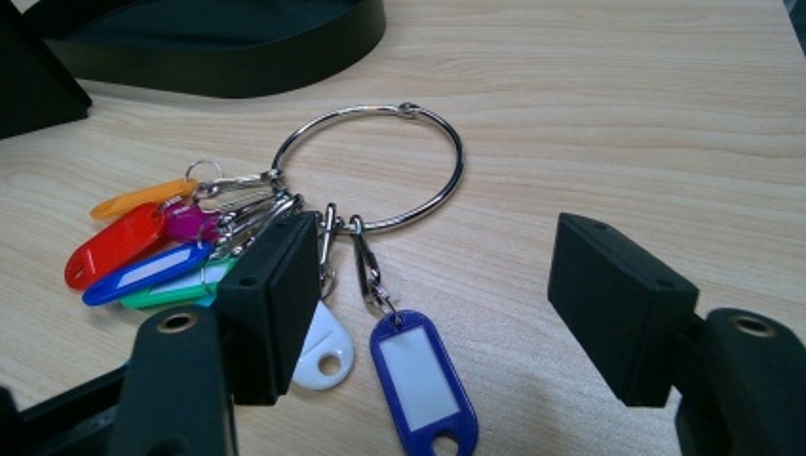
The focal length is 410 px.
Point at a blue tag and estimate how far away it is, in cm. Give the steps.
Position in the image: (419, 380)
Opposite edges: (387, 399), (457, 375)
Size in pixels = √((457 - 387)² + (399 - 375)²) = 74 px
Real size ≈ 2.1 cm
Distance from the camera = focal length × real size / size in pixels = 410 × 2.1 / 74 = 11.6 cm
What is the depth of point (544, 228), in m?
0.15
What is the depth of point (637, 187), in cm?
16.2
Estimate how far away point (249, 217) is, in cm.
16.4
